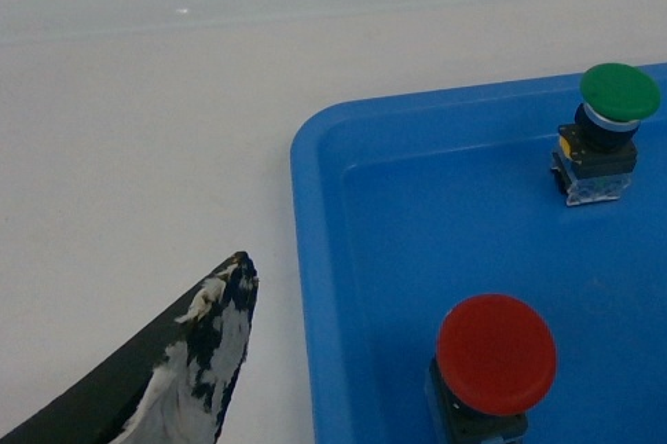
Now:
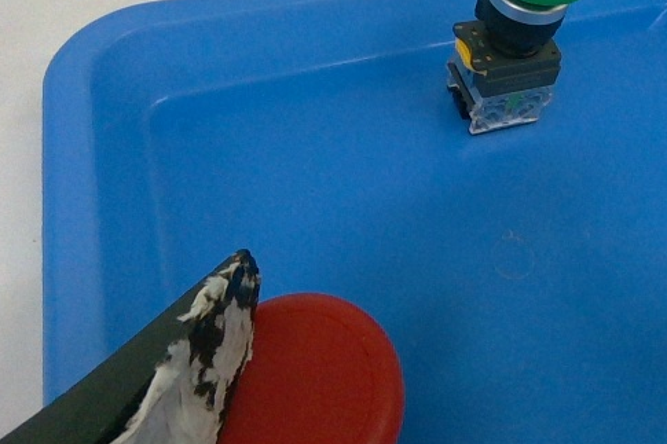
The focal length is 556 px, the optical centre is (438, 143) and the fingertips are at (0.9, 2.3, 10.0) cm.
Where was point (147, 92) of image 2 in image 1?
[342, 160]
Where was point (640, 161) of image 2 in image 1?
out of view
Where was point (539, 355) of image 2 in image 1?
[612, 369]
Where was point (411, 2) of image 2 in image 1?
[526, 106]
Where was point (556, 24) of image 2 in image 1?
[632, 131]
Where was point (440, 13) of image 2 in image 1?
[547, 114]
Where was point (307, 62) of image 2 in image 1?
[450, 145]
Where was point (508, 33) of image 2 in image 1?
[597, 135]
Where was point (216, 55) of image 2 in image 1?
[388, 137]
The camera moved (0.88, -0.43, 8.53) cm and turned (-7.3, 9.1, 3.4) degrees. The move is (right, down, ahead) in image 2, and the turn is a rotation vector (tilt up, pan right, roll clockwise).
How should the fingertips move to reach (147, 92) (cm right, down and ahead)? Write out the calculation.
Same point in image 1: (342, 160)
Lens distortion: small
Without the rotation = (342, 160) rotated by (7.3, -9.1, -3.4) degrees = (246, 97)
Parallax in x = 246 - 147 = 99 px
Pixels from centre = 246 - 438 = -192 px
Depth = (focal length · move right - pixels from centre · move ahead) / parallax = (556 · 0.88 - (-192) · 8.53) / 99 = (489.28 - (-1637.76)) / 99 = 2127.04 / 99 = 21.5 cm
Right of the camera = (x - centre x) · depth / focal length = (147 - 438) · 21.5 / 556 = -11.3 cm
Down from the camera = (y - centre y) · depth / focal length = (92 - 143) · 21.5 / 556 = -2.0 cm
Offset = (right, down, depth) - fingertips = (-11.3, -2.0, 21.5) - (0.9, 2.3, 10.0) = (-12.2, -4.3, 11.5) cm
Would the fingertips close on that exact spot? no
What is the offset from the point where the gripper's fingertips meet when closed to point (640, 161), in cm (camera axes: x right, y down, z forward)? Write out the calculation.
Same point in image 1: out of view, so can't triangulate
Depth by eye ≈ 23.4 cm
Right of the camera = (x - centre x) · depth / focal length = (640 - 438) · 23.4 / 556 = 8.5 cm
Down from the camera = (y - centre y) · depth / focal length = (161 - 143) · 23.4 / 556 = 0.8 cm
Offset = (right, down, depth) - fingertips = (8.5, 0.8, 23.4) - (0.9, 2.3, 10.0) = (7.6, -1.5, 13.4) cm
Would the fingertips close on that exact spot? no
